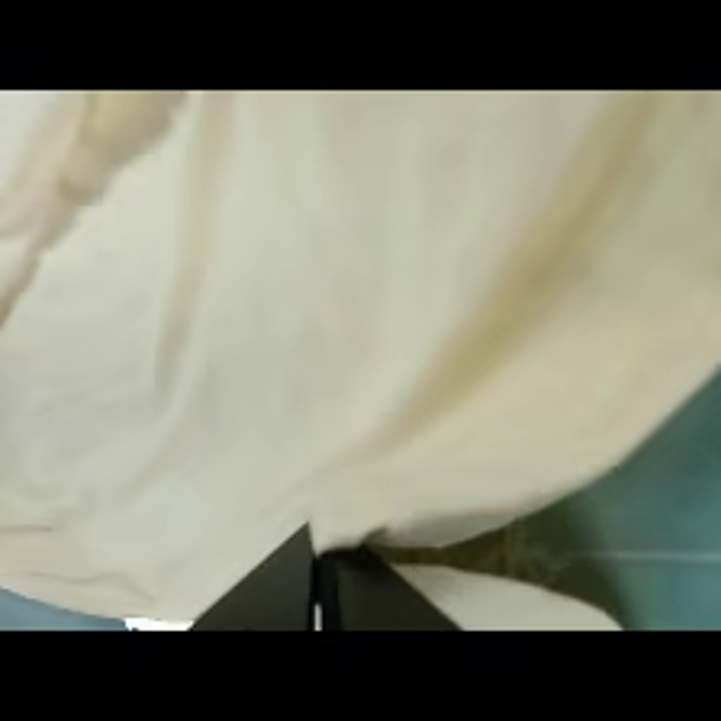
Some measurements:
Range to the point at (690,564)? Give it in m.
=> Around 0.195 meters.
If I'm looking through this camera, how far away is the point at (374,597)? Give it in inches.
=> Looks like 5.7 inches.
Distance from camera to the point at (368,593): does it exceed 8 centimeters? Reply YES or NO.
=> YES
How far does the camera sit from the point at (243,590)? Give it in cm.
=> 14.7 centimeters.
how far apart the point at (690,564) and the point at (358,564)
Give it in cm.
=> Estimated: 9.6 centimeters.
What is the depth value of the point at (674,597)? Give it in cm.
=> It's about 20.0 centimeters away.
